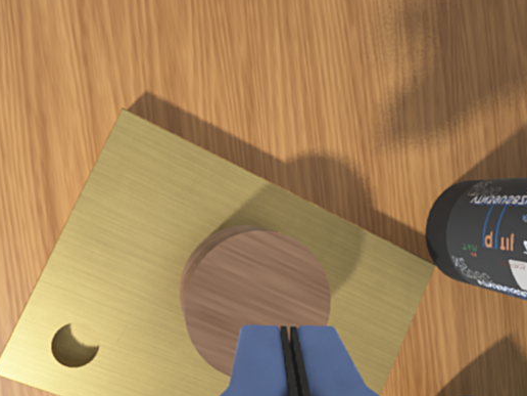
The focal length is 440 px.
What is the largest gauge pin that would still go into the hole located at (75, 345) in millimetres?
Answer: 17
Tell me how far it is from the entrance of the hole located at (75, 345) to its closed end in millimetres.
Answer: 8
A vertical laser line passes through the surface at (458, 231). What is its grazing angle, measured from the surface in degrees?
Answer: 0
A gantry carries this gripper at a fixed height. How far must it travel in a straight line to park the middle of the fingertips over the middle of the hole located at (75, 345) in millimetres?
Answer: 61
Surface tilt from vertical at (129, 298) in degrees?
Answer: 90
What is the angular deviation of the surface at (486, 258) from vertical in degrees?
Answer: 0
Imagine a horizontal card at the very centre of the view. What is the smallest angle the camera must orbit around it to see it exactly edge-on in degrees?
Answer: 75
